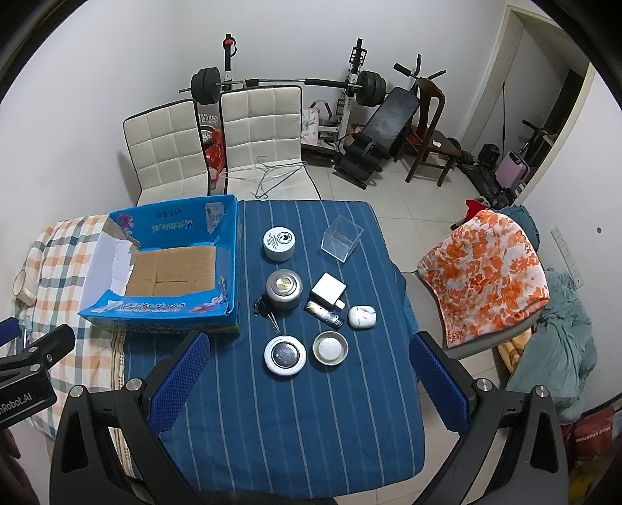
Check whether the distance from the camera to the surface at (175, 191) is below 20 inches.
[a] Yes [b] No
b

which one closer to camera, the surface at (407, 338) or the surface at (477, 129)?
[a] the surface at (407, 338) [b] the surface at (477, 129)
a

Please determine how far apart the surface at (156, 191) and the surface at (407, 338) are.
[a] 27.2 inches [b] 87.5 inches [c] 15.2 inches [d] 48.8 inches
d

